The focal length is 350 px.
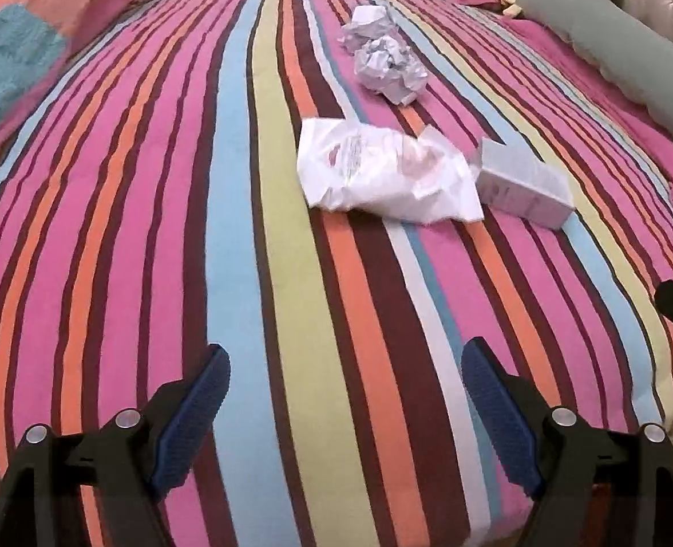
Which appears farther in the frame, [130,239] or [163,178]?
[163,178]

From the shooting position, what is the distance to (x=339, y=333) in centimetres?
18.5

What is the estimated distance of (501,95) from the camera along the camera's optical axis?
37.3 centimetres

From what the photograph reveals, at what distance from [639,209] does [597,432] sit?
374 mm

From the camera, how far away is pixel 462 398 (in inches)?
6.68

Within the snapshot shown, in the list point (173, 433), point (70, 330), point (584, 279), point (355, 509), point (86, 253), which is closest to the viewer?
point (173, 433)

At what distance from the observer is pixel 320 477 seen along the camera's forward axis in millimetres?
148

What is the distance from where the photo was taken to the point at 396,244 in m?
0.221

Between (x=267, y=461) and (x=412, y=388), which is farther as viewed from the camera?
(x=412, y=388)

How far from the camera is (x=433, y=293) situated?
0.203 metres

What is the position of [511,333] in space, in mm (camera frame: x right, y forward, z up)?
(105, 191, -37)

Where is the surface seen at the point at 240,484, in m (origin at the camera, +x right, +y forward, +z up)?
(-0.046, 0.142, -0.101)

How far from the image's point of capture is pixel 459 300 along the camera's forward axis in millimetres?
202

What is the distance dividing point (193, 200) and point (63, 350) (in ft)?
0.441

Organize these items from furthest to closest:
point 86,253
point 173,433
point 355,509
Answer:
point 86,253 → point 355,509 → point 173,433

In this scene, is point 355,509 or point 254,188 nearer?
point 355,509

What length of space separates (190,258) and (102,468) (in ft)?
0.530

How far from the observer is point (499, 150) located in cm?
24.2

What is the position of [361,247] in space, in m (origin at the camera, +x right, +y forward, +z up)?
(0.016, 0.218, 0.016)

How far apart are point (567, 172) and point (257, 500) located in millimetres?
377

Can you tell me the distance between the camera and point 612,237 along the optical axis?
0.820 ft

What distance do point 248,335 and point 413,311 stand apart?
3.62 inches

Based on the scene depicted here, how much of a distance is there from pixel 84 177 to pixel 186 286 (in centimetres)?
15.9
